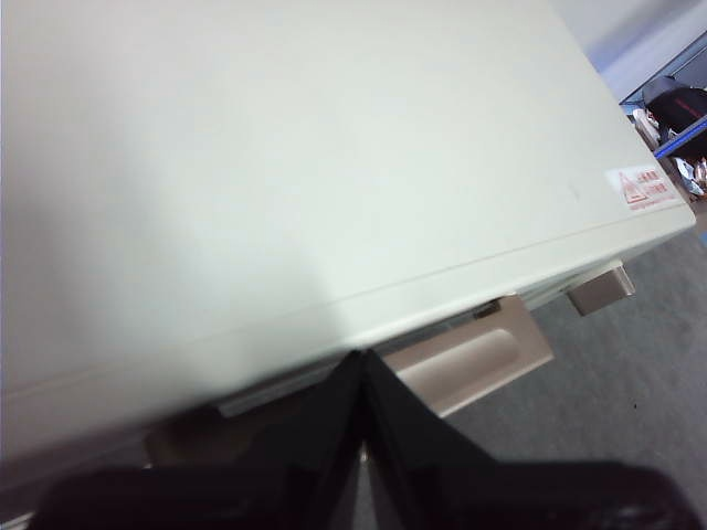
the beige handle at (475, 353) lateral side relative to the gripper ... Right.
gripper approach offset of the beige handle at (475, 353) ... 44 millimeters.
